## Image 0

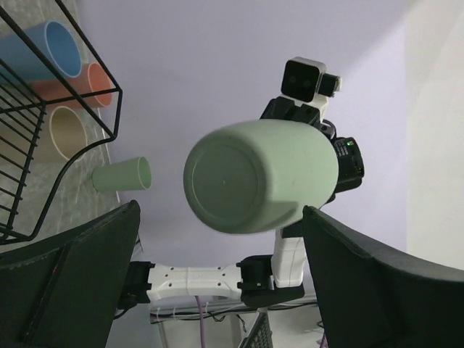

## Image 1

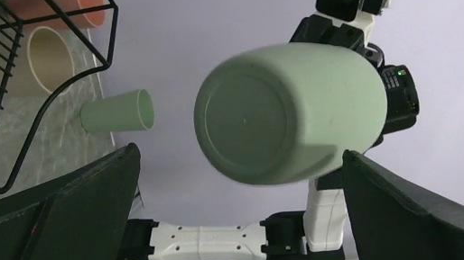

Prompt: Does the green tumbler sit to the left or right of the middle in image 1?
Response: left

